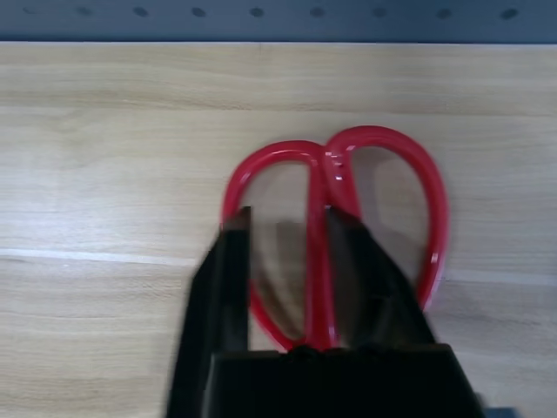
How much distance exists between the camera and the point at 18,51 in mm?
168

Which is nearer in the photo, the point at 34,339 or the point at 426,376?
the point at 426,376

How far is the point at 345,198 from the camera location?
124 millimetres

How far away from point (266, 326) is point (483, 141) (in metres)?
0.115

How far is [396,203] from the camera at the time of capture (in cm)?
14.1

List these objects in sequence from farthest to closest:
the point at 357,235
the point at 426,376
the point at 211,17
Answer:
the point at 211,17
the point at 357,235
the point at 426,376

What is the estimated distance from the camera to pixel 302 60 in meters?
0.151

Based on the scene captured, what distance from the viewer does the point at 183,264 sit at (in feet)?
0.482

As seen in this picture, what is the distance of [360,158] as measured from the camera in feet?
0.473

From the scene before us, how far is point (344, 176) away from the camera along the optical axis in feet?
0.413

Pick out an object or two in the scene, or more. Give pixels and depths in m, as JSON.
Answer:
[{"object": "red-handled scissors", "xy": [342, 185], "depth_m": 0.125}]

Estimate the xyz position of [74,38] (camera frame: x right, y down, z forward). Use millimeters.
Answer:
(-97, -83, 162)

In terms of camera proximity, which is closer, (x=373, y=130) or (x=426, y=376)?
(x=426, y=376)

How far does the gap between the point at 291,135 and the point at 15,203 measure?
0.133 meters

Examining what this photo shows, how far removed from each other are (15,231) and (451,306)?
0.193 m

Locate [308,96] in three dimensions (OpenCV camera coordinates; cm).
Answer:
(1.3, -5.0, 14.8)

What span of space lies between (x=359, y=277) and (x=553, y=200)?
97mm

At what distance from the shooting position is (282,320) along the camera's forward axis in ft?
0.464
